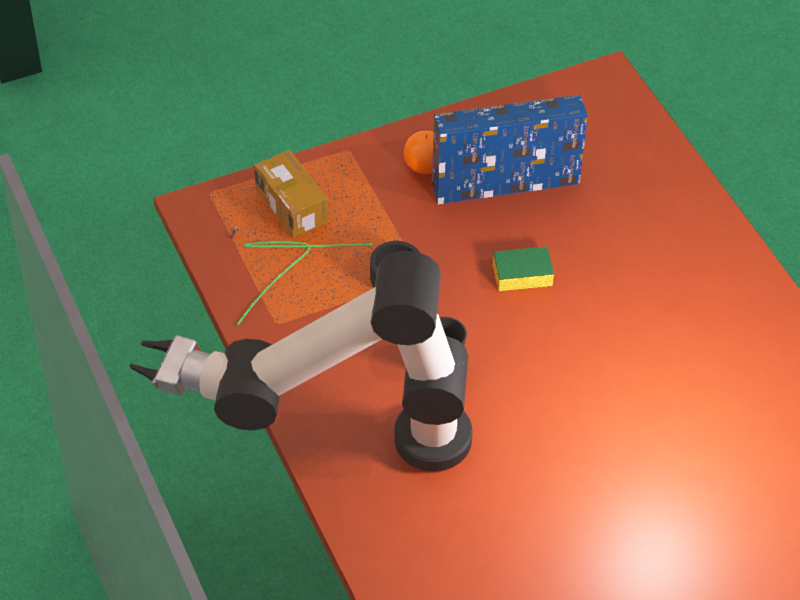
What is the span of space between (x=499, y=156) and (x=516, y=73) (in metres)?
1.637

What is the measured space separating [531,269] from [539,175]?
0.227 metres

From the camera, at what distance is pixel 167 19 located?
531.4 cm

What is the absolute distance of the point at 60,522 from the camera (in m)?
4.295

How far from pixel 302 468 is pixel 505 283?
522 mm

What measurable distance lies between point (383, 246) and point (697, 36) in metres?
2.036

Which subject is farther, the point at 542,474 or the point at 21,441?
the point at 21,441

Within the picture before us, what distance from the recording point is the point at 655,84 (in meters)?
5.175

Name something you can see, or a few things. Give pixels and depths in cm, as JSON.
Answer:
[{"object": "box", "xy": [508, 148], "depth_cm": 358.7}]

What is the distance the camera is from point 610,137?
378.1 centimetres

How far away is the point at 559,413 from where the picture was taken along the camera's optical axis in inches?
132.47

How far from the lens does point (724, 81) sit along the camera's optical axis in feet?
17.010

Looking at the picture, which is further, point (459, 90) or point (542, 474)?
point (459, 90)

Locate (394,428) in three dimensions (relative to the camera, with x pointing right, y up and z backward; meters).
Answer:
(-0.009, -0.215, -3.303)

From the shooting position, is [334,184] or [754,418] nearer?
[754,418]

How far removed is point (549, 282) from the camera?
3534 mm

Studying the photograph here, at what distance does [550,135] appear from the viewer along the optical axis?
3.582 metres

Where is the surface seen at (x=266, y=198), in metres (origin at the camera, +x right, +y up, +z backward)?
(-0.247, 0.187, -3.649)
